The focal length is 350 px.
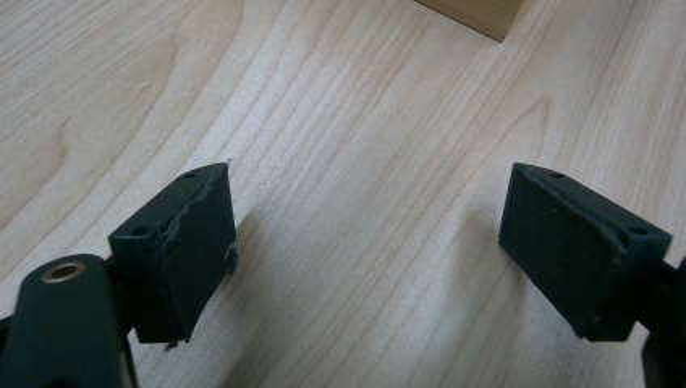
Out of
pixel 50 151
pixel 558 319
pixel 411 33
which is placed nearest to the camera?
pixel 558 319

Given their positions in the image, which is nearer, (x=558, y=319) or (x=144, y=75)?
(x=558, y=319)

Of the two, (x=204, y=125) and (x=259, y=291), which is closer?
(x=259, y=291)

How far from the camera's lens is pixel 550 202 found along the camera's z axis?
69mm

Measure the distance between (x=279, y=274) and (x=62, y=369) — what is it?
60mm

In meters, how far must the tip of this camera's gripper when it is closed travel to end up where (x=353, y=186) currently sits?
0.009

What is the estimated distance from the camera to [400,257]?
0.325 feet

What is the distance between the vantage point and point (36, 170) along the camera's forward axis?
110 mm

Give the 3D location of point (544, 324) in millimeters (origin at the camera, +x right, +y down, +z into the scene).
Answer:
(53, 34, 92)

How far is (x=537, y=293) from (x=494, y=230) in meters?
0.020

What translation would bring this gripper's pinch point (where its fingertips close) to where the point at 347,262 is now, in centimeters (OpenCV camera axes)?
(-0.9, 1.7, -1.3)

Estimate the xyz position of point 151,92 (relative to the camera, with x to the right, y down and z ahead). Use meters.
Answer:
(-0.067, -0.036, 0.123)

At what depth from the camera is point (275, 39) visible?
0.134 meters

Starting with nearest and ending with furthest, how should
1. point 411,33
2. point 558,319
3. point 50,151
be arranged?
point 558,319
point 50,151
point 411,33

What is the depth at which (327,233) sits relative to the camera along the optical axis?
0.335ft

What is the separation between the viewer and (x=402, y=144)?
0.114 metres

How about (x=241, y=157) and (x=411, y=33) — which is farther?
(x=411, y=33)

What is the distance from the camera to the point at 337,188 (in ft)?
0.354

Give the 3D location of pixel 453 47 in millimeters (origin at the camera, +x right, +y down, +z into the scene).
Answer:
(42, -56, 132)

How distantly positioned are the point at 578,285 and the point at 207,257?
0.071 metres

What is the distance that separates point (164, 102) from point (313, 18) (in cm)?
6.5

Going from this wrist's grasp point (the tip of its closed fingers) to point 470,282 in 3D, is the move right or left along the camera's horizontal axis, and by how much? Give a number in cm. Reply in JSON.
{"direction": "right", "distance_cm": 2.5}

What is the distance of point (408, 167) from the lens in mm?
111

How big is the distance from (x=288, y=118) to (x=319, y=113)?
10 millimetres

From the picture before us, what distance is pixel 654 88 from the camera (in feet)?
0.411

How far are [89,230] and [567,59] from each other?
172 mm

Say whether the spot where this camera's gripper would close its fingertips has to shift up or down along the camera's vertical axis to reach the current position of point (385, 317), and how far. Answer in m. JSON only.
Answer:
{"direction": "down", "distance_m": 0.031}
